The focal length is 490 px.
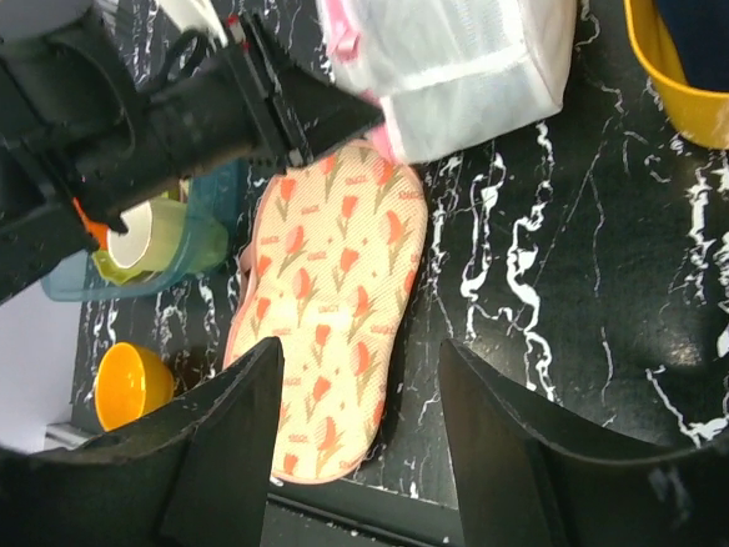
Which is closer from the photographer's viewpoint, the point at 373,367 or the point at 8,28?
the point at 8,28

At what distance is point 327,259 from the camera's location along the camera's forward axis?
17.93 inches

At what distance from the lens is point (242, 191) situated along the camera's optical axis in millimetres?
584

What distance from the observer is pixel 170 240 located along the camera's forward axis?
50.0 centimetres

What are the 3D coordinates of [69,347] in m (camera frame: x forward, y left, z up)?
(0.822, 0.503, -0.127)

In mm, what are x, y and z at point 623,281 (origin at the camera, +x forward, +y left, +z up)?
(339, -181, -6)

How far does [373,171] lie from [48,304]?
2.143 feet

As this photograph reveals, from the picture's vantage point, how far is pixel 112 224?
293 millimetres

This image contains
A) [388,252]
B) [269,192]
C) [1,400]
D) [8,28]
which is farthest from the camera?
[1,400]

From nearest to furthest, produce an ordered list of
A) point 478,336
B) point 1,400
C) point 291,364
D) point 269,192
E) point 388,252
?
point 478,336
point 388,252
point 291,364
point 269,192
point 1,400

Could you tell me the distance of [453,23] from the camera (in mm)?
305

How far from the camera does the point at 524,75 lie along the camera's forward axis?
0.996 feet

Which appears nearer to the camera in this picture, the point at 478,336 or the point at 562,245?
the point at 562,245

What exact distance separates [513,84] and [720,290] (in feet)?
0.61

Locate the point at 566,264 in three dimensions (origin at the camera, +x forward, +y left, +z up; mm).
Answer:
(363, -150, 7)

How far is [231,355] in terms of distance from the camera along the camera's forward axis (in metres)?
0.50

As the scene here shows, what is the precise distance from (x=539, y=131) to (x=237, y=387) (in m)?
0.36

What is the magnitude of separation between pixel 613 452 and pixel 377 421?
0.37m

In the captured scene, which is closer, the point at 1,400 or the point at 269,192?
the point at 269,192

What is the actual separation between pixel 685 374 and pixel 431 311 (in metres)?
0.19

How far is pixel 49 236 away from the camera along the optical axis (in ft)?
0.86

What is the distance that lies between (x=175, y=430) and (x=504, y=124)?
0.32 m

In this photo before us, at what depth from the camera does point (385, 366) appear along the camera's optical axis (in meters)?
0.42
